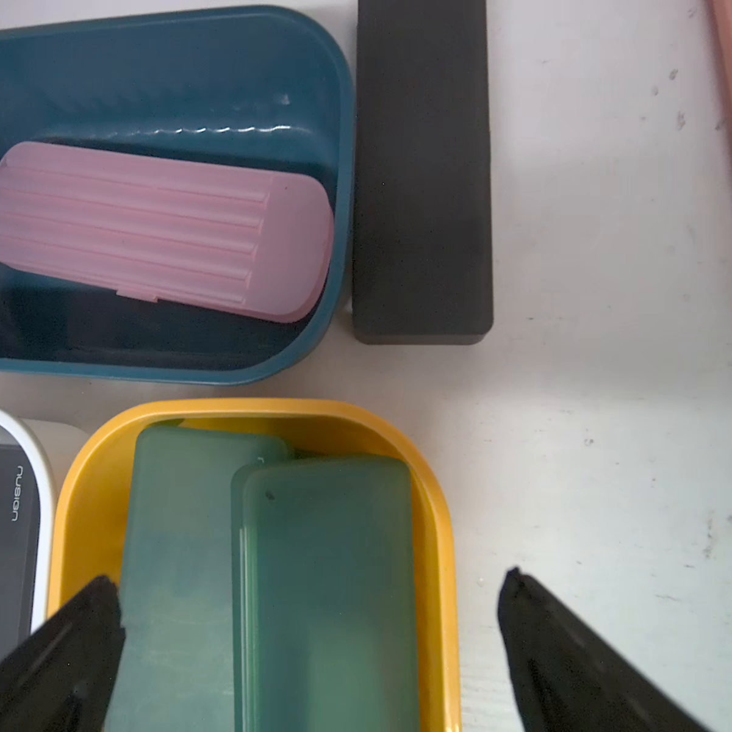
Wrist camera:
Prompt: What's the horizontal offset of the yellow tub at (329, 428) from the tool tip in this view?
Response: 8 mm to the right.

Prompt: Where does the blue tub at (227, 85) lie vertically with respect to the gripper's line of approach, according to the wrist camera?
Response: 115 mm up.

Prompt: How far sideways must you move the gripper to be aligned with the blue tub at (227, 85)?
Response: 47 mm to the left.

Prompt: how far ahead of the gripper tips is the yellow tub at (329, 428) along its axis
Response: Approx. 81 mm.

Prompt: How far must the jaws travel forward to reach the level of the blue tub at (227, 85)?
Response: Approx. 210 mm.

